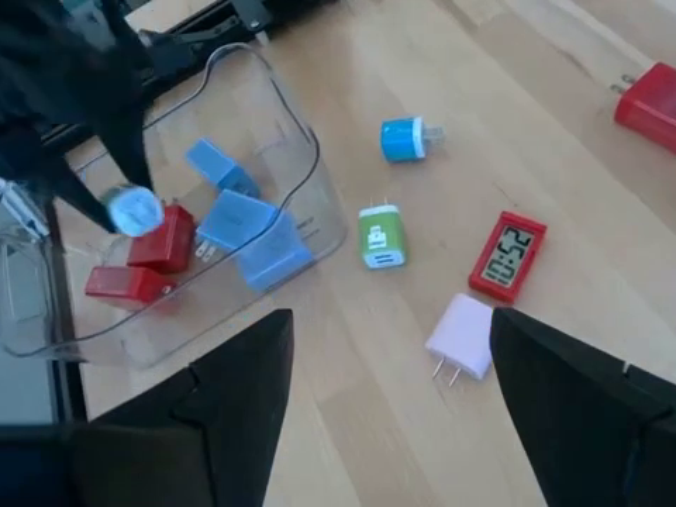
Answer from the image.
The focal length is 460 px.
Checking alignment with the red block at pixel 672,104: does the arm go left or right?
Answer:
right
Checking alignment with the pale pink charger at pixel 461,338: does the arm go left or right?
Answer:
right
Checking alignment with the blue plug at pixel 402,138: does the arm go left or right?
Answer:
right
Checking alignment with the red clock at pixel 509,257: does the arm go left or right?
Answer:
right
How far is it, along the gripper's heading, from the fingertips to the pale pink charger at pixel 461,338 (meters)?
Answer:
0.170 meters
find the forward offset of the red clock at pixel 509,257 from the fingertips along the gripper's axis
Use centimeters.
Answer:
21.4 centimeters
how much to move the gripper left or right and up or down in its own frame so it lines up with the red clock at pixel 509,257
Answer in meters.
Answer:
0.101 meters to the right, 0.065 meters down
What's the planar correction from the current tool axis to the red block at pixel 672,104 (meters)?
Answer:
0.221 meters to the right, 0.040 meters up
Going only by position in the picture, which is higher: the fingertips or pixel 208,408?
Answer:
the fingertips
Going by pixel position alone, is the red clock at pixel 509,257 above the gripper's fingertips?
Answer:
yes
